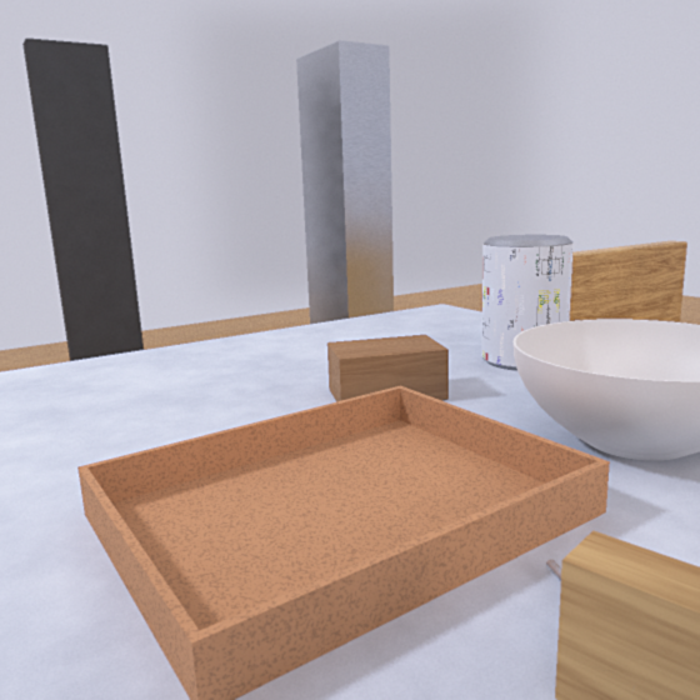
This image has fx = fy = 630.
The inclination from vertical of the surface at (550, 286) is 0 degrees.
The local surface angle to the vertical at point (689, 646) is 0 degrees.
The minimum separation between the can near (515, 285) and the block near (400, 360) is 0.070 metres.
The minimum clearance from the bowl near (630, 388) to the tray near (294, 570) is 0.025 metres.
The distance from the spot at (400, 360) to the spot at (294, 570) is 0.221 metres.
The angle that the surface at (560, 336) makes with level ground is 79 degrees.
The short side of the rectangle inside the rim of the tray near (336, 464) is 0.148 metres.
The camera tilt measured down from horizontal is 14 degrees.
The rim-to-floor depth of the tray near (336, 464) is 0.022 metres.
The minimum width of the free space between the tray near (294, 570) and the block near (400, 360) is 0.034 metres.
